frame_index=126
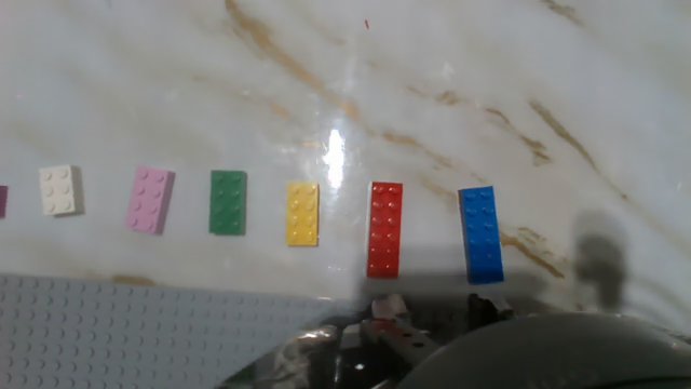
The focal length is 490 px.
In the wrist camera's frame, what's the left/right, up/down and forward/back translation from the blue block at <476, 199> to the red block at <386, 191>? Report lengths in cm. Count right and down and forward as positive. [-4.5, -0.4, 0.2]
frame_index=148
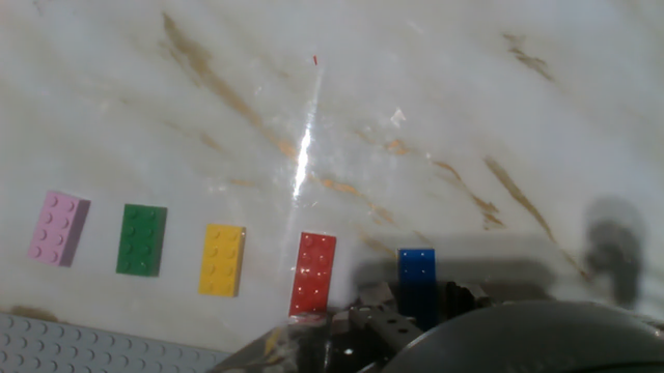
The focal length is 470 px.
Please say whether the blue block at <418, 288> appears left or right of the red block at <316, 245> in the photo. right
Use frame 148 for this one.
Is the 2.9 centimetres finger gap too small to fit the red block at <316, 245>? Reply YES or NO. NO
